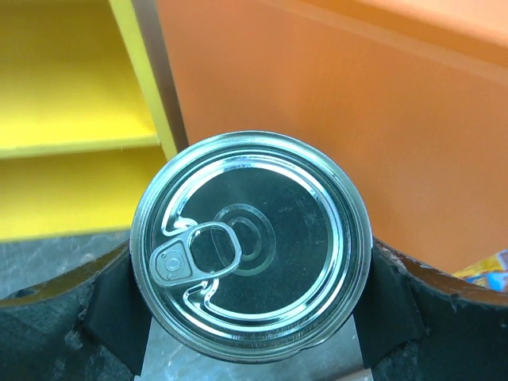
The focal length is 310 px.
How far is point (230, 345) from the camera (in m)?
0.10
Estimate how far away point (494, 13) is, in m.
0.11
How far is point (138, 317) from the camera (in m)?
0.11
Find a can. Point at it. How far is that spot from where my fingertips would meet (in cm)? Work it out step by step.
Where the fingertips would meet: at (253, 230), depth ≈ 14.9 cm
Can: at (251, 234), depth ≈ 10.8 cm
Forward = object depth - fingertip depth = 10.8 - 14.9 = -4.1 cm
Right of the fingertips ≈ 0.0 cm
Down from the fingertips ≈ -0.4 cm
Distance = √(forward² + right² + down²) = √((-4.1)² + 0.0² + (-0.4)²) = 4.1 cm
